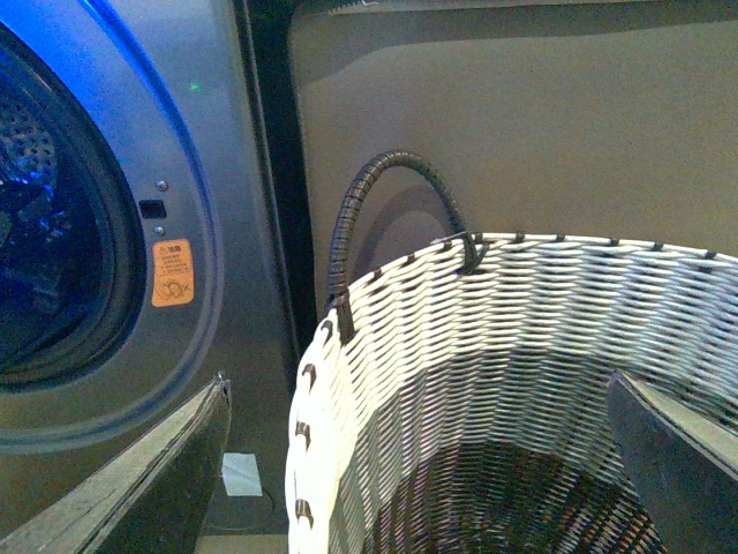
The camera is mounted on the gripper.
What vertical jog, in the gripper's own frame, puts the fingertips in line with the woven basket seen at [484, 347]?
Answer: You'd move 19.9 cm down.
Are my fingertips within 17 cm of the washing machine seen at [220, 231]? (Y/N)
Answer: N
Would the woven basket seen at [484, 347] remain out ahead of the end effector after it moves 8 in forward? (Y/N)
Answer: Y
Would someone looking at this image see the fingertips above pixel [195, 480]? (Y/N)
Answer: Y.
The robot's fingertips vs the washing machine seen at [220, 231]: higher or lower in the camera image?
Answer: In the camera image, the robot's fingertips appear lower than the washing machine seen at [220, 231].
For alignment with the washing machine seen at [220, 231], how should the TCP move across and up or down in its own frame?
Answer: You'd move 12.7 cm left and 7.7 cm down.
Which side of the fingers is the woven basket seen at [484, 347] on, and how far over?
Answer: 9.9 cm right, more or less.
